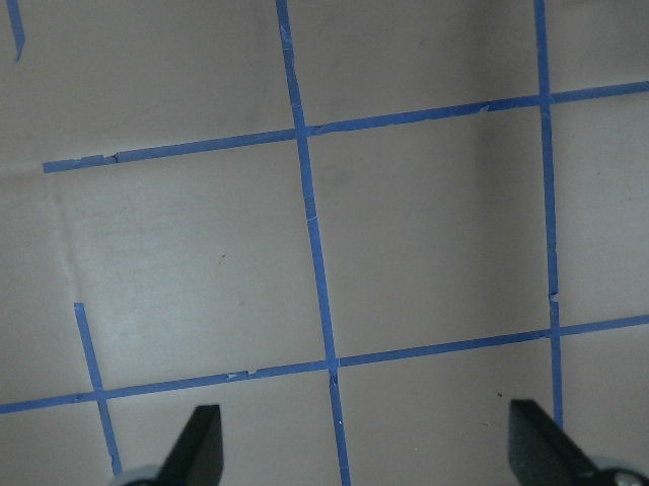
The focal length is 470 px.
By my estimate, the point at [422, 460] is 52 cm from the camera.
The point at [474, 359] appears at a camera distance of 50 cm.
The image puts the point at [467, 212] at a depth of 47 cm.
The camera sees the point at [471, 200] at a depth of 47 cm.
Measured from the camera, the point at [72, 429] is 50 cm away.
